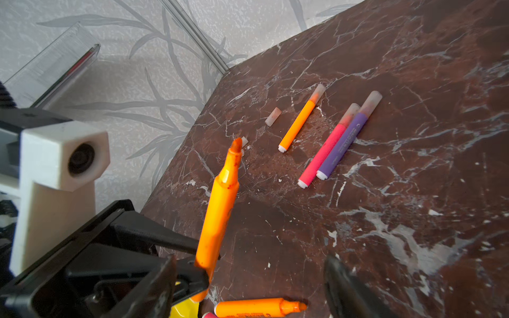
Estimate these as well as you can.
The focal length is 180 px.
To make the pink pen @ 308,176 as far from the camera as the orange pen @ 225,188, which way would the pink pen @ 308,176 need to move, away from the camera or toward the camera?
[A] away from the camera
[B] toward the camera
B
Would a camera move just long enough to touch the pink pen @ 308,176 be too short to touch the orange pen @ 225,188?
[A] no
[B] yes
A
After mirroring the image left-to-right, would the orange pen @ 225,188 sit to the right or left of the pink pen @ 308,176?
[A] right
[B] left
A
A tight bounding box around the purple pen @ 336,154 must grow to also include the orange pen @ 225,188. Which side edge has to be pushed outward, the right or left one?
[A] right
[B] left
B
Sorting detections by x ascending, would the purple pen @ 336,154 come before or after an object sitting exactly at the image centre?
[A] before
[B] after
B
